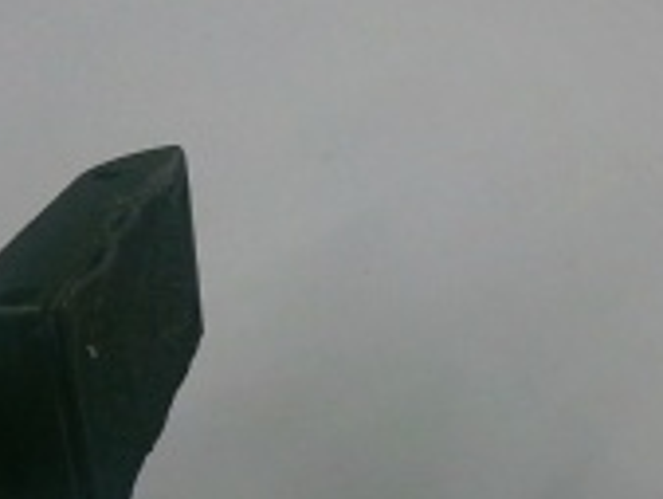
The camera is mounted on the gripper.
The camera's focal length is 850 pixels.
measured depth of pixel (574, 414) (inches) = 6.6
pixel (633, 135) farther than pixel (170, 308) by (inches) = 4.3
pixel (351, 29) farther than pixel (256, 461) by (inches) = 2.7
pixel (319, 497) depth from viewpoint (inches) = 6.3
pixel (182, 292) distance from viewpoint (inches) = 4.0
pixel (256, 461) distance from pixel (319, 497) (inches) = 0.6
